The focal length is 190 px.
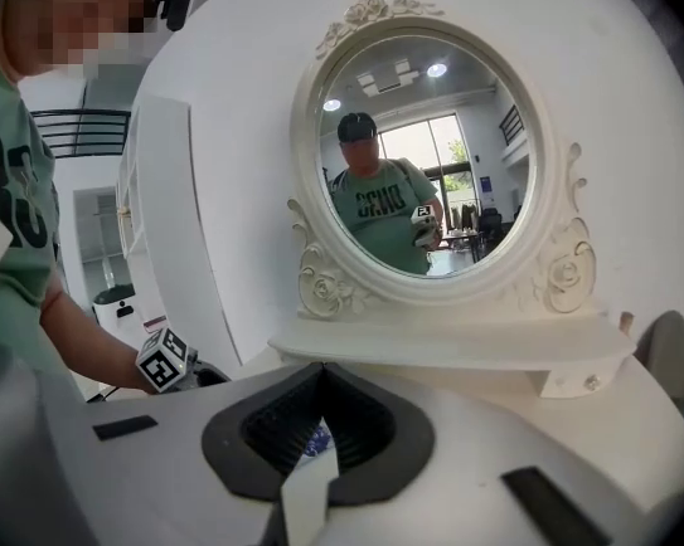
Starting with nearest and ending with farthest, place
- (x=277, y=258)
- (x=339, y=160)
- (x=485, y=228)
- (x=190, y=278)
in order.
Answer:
(x=485, y=228) < (x=339, y=160) < (x=277, y=258) < (x=190, y=278)

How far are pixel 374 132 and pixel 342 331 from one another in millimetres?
452

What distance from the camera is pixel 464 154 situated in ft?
0.993

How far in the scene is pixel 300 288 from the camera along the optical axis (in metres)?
0.497

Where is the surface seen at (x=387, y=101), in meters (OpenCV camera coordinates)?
(0.107, -0.370, 0.326)

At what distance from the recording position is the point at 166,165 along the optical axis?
560 mm

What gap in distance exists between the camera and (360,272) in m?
0.405

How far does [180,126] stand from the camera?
58.5 centimetres

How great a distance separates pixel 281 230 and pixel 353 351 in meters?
0.383

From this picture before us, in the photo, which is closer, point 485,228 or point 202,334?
point 485,228

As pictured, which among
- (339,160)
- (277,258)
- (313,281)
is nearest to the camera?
(339,160)

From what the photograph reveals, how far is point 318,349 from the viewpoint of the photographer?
0.368 meters

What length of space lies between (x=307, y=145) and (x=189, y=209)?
665 millimetres

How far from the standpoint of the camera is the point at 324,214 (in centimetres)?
41.5

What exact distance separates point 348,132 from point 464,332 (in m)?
0.490

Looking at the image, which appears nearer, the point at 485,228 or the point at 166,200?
the point at 485,228

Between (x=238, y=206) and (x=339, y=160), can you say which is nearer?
(x=339, y=160)

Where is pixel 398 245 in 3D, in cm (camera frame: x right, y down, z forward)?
(11.9, -5.6, 39.1)

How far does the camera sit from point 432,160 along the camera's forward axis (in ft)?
1.090

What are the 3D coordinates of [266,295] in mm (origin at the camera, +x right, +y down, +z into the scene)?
(-262, 78, 627)

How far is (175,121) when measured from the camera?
0.556m

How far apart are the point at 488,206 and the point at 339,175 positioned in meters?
0.316

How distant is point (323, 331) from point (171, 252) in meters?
0.703
